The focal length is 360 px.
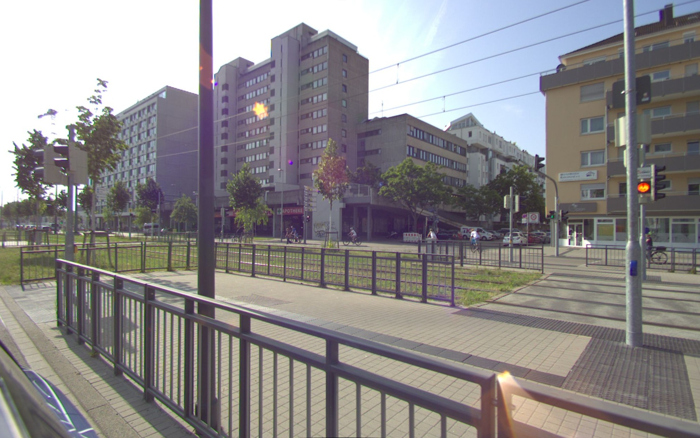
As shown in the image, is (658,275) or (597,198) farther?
(597,198)

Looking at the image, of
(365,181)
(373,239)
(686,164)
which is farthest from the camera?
(365,181)

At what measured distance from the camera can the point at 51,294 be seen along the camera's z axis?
25.1 ft

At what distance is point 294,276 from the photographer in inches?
433

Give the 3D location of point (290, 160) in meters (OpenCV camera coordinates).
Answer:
(-10.36, -10.57, 68.84)

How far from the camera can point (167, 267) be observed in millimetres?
13601

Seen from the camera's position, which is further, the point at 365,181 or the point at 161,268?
the point at 365,181

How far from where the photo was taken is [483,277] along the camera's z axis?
38.1 feet

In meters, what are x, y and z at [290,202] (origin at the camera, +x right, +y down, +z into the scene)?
(-7.60, -2.15, 50.88)

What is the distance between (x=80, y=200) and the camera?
166ft

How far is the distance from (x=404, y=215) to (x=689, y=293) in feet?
150

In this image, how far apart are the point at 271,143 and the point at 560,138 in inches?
2036

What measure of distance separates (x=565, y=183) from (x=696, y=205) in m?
8.55

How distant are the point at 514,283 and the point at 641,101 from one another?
249 inches

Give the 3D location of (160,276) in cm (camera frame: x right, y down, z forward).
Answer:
(-529, 166, 1048)

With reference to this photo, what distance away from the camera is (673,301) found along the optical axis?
783cm

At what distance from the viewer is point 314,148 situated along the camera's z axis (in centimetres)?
6758

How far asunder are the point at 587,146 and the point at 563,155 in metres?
1.91

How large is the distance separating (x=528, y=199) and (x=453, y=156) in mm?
17005

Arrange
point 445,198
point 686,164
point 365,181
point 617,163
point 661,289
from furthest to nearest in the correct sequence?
point 365,181, point 445,198, point 617,163, point 686,164, point 661,289

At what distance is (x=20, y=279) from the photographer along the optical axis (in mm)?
9452

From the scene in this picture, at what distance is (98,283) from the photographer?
29.9 feet
